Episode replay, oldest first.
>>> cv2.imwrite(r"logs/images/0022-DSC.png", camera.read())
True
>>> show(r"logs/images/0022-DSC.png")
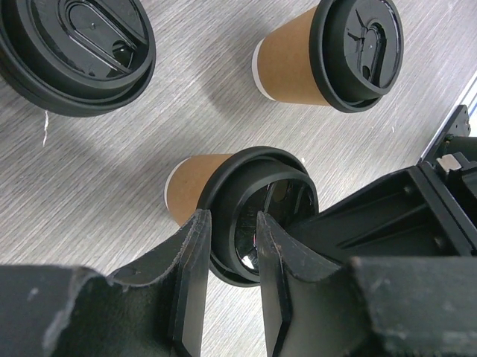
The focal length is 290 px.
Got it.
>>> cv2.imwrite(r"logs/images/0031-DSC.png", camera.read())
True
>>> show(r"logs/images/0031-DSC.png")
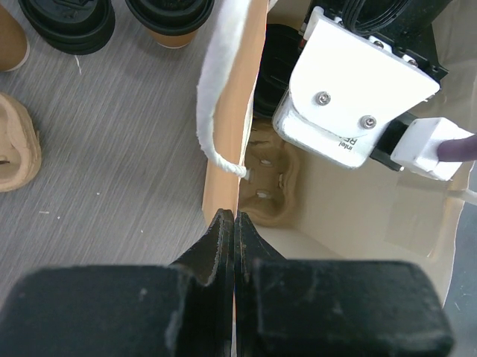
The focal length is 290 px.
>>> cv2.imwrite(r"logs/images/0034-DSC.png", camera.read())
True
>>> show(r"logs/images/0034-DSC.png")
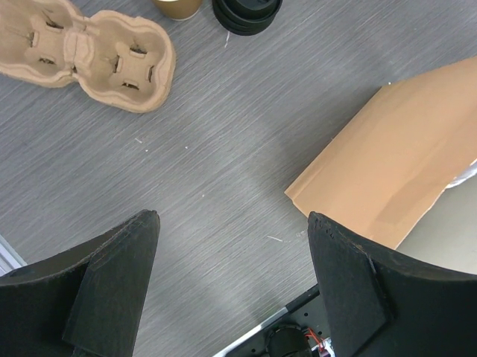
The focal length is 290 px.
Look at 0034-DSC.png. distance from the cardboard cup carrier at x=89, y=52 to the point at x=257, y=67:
21.0 cm
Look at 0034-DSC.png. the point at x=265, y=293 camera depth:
45.2 cm
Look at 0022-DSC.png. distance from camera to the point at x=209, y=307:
28.5 cm
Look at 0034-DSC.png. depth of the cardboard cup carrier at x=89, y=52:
33.3 cm
